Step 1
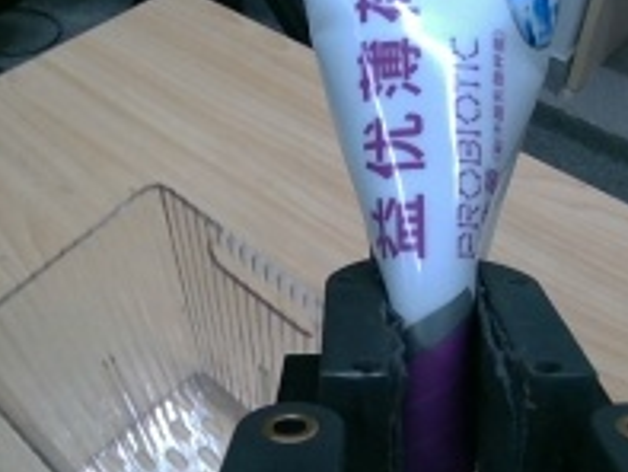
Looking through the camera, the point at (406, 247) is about 0.082 meters away.
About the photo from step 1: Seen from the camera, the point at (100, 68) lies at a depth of 0.511 meters.
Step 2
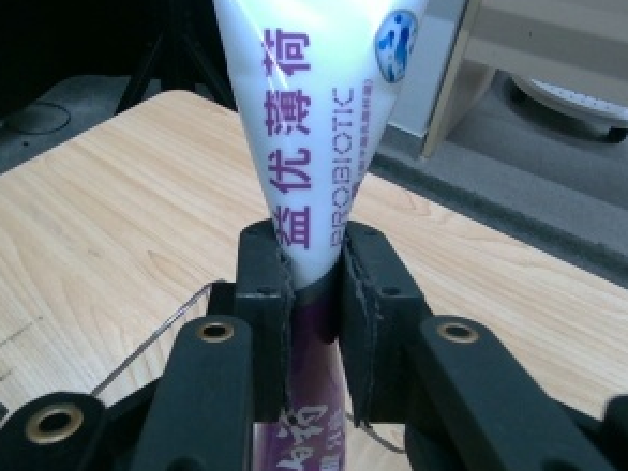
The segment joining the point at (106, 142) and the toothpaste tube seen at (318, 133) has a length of 0.390 meters.
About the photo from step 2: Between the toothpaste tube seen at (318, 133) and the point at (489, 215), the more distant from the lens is the point at (489, 215).
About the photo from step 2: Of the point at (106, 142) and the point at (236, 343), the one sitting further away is the point at (106, 142).
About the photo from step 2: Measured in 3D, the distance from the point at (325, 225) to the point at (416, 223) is 0.295 meters.
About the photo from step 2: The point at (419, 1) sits 0.070 meters from the camera.
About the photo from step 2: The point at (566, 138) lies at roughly 1.587 meters from the camera.
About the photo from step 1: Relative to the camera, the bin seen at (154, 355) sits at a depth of 0.295 meters.
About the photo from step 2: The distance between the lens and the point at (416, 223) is 0.367 meters.
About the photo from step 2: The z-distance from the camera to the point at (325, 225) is 0.082 meters.
